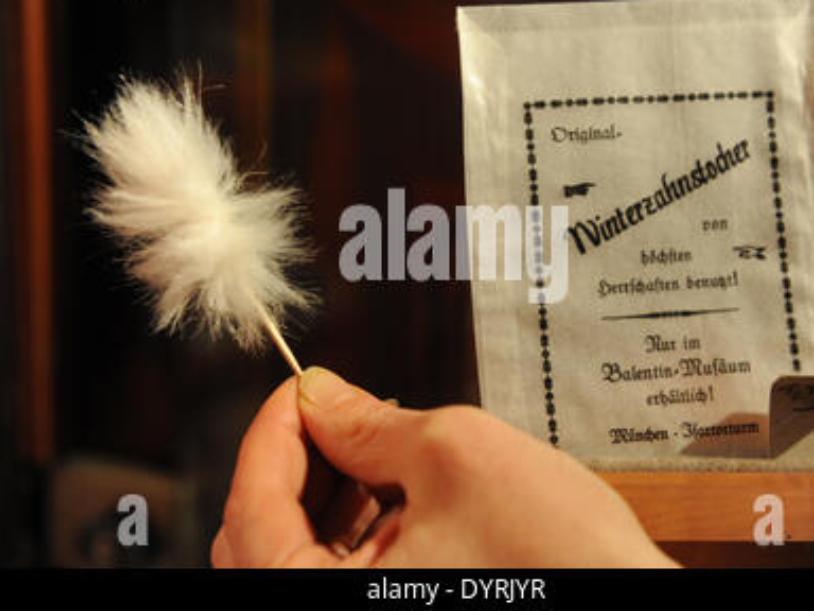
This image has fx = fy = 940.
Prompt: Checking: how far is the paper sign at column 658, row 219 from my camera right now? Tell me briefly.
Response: Looks like 10in.

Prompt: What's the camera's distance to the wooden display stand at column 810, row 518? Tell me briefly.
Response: Looks like 9in.

